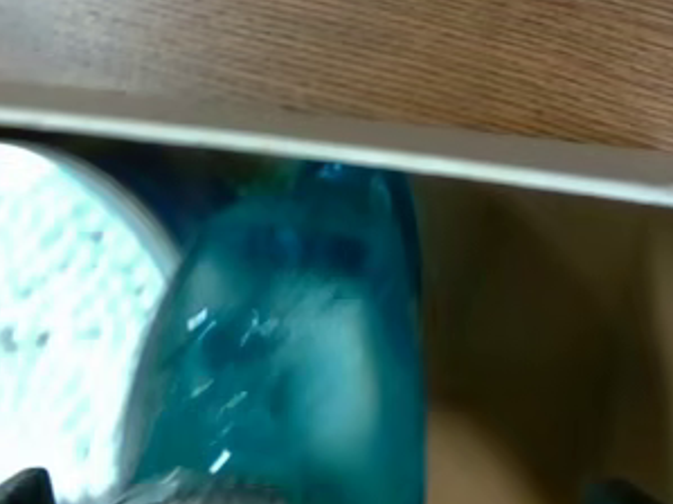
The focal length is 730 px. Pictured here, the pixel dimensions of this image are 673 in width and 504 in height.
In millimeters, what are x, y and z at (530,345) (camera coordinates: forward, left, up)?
(214, -57, -27)

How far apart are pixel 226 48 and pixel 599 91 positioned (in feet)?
0.342

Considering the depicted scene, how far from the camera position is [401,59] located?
0.202 metres

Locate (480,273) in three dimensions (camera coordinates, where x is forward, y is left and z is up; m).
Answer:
(0.211, -0.042, -0.006)

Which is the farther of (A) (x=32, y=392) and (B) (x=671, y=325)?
(B) (x=671, y=325)

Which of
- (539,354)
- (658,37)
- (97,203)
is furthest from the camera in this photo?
(539,354)

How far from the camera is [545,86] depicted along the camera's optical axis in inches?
7.84

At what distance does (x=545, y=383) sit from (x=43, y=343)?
14.2 centimetres

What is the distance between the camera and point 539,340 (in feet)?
0.702

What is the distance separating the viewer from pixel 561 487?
22.4 cm

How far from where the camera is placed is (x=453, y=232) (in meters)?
0.209

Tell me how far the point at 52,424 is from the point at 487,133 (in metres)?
0.128

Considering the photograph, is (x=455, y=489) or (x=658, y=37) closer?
(x=658, y=37)

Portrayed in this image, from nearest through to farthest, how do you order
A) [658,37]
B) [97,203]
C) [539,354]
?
[97,203]
[658,37]
[539,354]

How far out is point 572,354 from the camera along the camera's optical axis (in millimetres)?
214

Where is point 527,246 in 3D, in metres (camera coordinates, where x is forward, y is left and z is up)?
(0.208, -0.054, 0.002)

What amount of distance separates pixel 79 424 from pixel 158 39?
0.114 m

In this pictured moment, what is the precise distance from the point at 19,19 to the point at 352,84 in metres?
0.100

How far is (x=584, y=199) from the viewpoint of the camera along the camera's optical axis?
0.203m

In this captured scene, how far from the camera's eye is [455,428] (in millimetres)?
223

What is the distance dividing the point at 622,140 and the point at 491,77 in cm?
4.0

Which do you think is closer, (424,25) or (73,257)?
(73,257)

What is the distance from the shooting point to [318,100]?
20.7 cm
